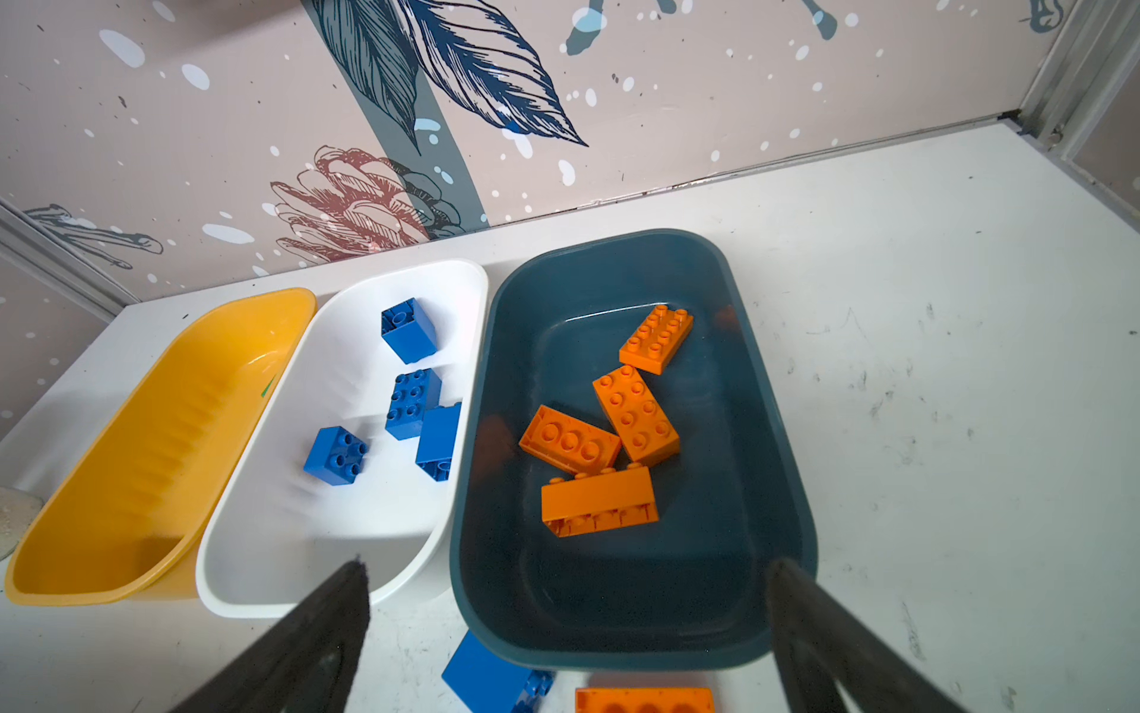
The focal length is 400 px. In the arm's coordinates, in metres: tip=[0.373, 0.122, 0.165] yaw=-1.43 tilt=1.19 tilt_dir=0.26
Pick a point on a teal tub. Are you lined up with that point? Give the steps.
Teal tub: pixel (617, 586)
Where the gripper would land if lowered vertically: (643, 652)
Gap right in the picture: about -0.012 m
Gap up in the picture: about 0.029 m
Picture right, in the arm's axes = (cos(yaw), sin(yaw)) = (cos(-1.43), sin(-1.43)) = (0.140, -0.990)
Picture up, in the arm's axes = (-sin(yaw), cos(yaw)) = (0.990, 0.140)
Move = gap right * picture right + gap up * picture up = -0.012 * (0.140, -0.990) + 0.029 * (0.990, 0.140) = (0.027, 0.016) m
Goal = tip + move = (0.373, 0.122) + (0.027, 0.016) = (0.400, 0.138) m
Distance to move = sqrt(0.027^2 + 0.016^2) = 0.031 m
Lined up (within 0.02 m)? 0.031 >= 0.02, so no
